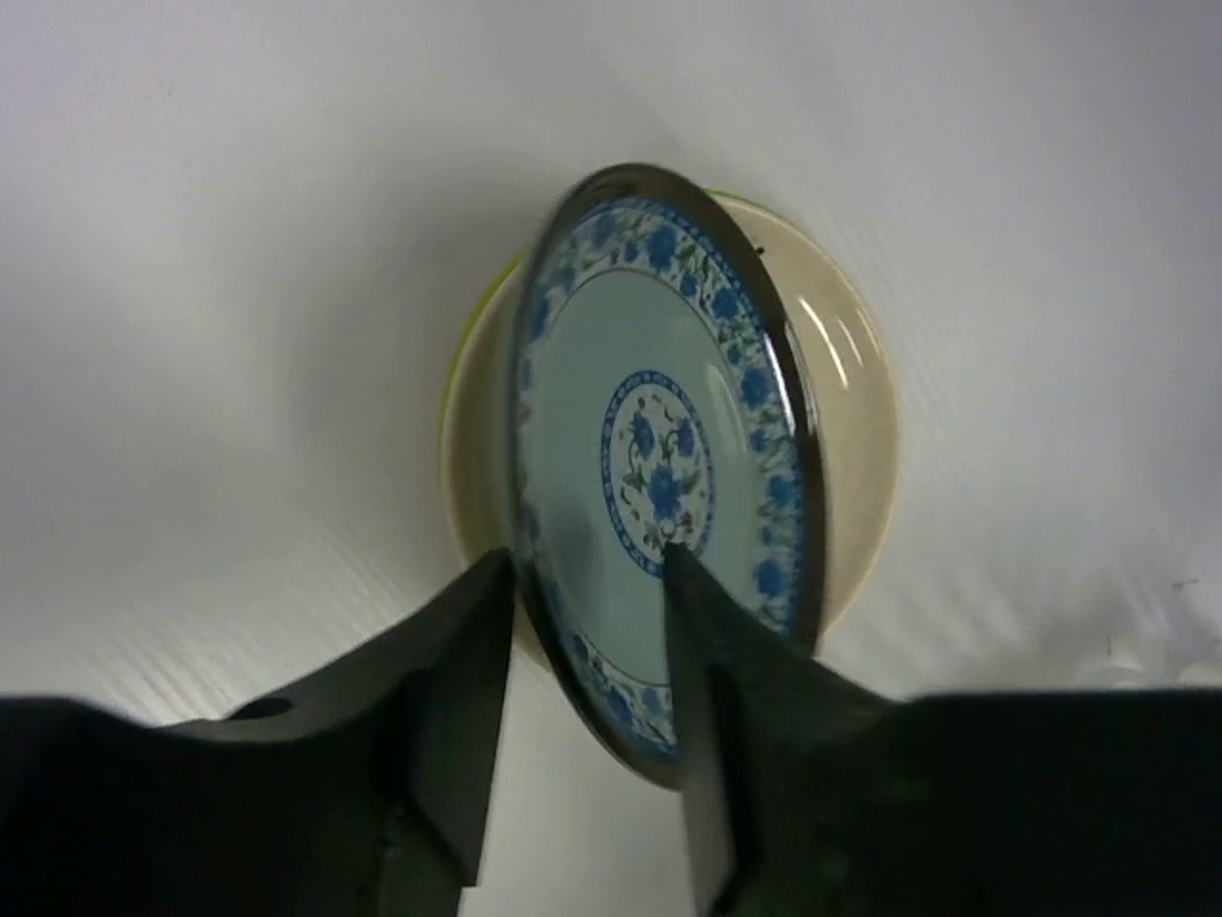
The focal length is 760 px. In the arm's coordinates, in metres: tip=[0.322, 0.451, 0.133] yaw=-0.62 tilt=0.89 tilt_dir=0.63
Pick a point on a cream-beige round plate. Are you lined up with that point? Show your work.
Cream-beige round plate: pixel (837, 339)
Spot straight below the gripper: (495, 517)
Gap right in the image ≈ 0.127 m
Gap up in the image ≈ 0.058 m
Image right, in the arm's axes = (cos(yaw), sin(yaw)) = (cos(-0.62), sin(-0.62)) = (0.814, -0.581)
Image up, in the arm's axes = (-sin(yaw), cos(yaw)) = (0.581, 0.814)
Move = gap right × image right + gap up × image up = 0.127 × (0.814, -0.581) + 0.058 × (0.581, 0.814) = (0.137, -0.027) m
Goal = tip + move = (0.322, 0.451) + (0.137, -0.027) = (0.459, 0.424) m
Length of the move = √(0.137² + (-0.027)²) = 0.140 m
Lined up (within 0.02 m)? 0.140 ≥ 0.02, so no
